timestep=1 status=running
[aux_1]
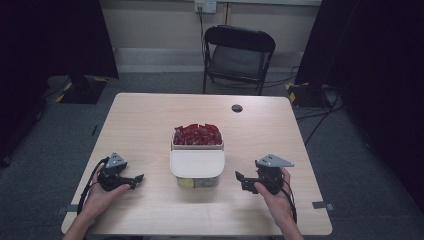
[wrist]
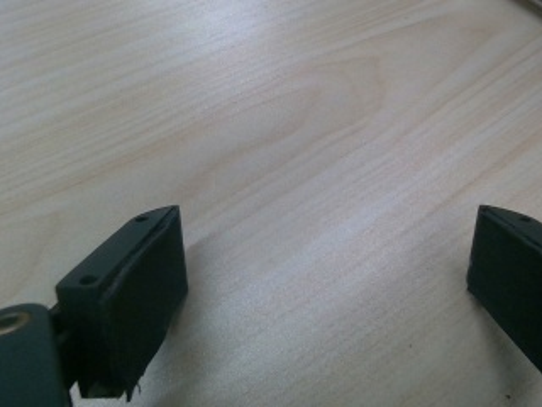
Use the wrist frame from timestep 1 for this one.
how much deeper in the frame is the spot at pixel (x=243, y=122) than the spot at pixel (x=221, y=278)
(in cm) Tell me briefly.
By about 2.6 centimeters.

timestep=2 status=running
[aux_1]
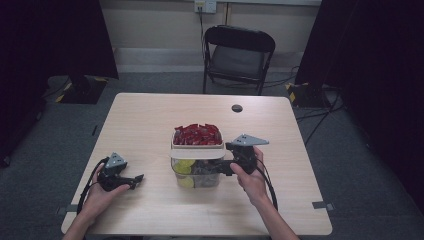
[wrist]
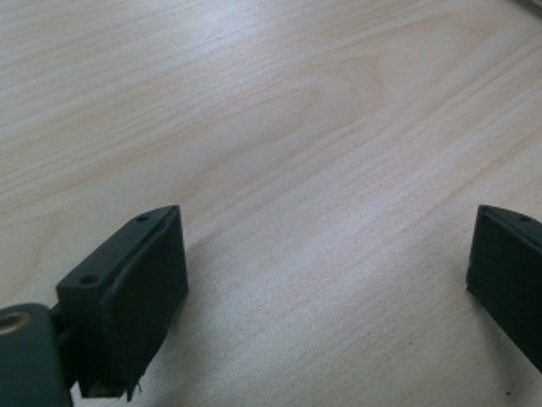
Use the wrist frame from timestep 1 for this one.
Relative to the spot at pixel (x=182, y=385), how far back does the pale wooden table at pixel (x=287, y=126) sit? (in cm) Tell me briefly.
Roughly 3.7 centimeters.

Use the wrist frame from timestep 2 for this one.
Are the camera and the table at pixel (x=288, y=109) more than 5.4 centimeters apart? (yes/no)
yes

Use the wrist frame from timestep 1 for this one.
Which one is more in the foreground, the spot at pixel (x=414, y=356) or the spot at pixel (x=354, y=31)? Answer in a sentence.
I'd say the spot at pixel (x=414, y=356).

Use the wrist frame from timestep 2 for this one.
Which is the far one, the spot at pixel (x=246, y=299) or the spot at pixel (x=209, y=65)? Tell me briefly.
The spot at pixel (x=209, y=65).

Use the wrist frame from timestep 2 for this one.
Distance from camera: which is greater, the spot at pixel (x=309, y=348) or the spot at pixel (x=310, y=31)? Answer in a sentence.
The spot at pixel (x=310, y=31) is further away.

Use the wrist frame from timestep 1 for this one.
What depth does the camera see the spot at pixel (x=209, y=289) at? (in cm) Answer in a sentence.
I'd say 10.5 centimeters.

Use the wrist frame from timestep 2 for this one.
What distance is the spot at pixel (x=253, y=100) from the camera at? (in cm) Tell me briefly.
Estimated at 13.7 centimeters.

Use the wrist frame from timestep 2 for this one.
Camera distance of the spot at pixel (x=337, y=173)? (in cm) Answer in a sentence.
It's 12.1 centimeters away.

